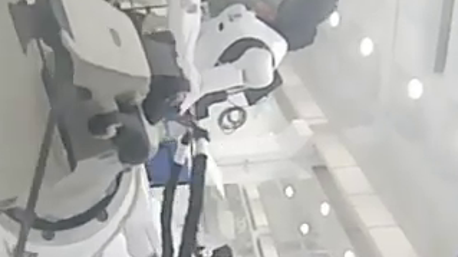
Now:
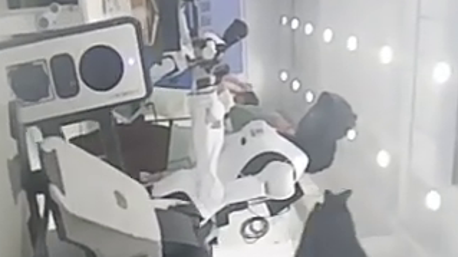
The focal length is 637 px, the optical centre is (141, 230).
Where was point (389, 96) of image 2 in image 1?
out of view
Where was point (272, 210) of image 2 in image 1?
[250, 99]
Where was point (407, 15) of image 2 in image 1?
out of view
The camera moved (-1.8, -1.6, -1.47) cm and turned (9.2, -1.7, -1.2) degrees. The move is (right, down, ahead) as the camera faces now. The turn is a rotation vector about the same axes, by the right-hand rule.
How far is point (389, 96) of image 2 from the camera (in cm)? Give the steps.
Same point in image 1: out of view, so can't triangulate
Estimated depth: about 663.2 cm
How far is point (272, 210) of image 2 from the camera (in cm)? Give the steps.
Same point in image 1: (250, 99)
Lens distortion: small
Without the rotation = (250, 99) rotated by (-9.2, 1.7, 1.2) degrees = (269, 205)
Shift in y = 205 - 210 = -5 px, too small to triangulate
Estimated depth: about 263.5 cm
